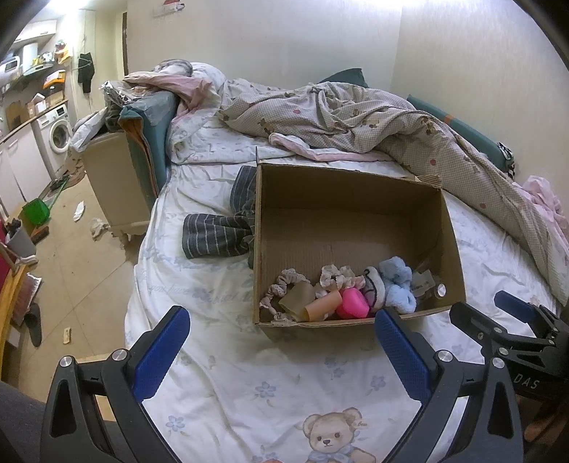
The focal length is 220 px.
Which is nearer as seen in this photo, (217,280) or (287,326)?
(287,326)

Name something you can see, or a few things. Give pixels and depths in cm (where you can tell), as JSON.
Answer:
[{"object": "beige nightstand", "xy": [115, 183], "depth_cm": 67.7}, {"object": "dark striped garment", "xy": [221, 227], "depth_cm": 37.0}, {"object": "open cardboard box", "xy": [438, 243], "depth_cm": 29.2}, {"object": "floor", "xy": [67, 271]}, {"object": "orange roll", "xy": [322, 304], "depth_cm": 25.5}, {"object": "crumpled duvet", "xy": [357, 114], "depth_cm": 71.2}]

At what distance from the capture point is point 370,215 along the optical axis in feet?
1.218

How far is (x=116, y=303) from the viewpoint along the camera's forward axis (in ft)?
2.378

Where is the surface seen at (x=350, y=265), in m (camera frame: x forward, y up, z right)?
(0.329, -0.051, 0.101)

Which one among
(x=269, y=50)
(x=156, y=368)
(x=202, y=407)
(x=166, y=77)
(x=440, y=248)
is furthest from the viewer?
(x=269, y=50)

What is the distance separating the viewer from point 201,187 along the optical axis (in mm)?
503

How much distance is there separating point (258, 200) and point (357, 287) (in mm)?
177

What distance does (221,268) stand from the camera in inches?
13.29

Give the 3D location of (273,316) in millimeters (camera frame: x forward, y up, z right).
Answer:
(271, -109, -14)

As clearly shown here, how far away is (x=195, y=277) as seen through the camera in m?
0.320

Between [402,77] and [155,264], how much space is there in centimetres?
204.3

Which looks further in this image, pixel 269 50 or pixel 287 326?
pixel 269 50

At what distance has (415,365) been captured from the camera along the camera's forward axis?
0.205ft

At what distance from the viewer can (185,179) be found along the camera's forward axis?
0.528 meters

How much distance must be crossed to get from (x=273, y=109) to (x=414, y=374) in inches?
31.84

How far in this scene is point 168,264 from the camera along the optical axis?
12.97 inches

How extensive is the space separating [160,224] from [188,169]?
0.227 meters
